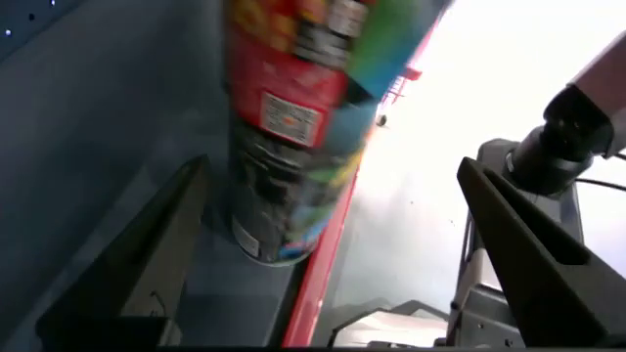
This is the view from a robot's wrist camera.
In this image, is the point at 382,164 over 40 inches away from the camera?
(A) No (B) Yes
(B)
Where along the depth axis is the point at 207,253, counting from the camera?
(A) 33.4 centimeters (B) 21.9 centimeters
(B)
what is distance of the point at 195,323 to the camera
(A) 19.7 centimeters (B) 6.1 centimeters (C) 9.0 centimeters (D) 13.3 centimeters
(A)
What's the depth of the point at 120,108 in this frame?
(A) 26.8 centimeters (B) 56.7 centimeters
(A)
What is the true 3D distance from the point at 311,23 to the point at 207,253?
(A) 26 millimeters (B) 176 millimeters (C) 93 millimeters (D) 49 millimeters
(B)
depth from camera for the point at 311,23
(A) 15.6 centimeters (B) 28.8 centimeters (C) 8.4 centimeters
(C)
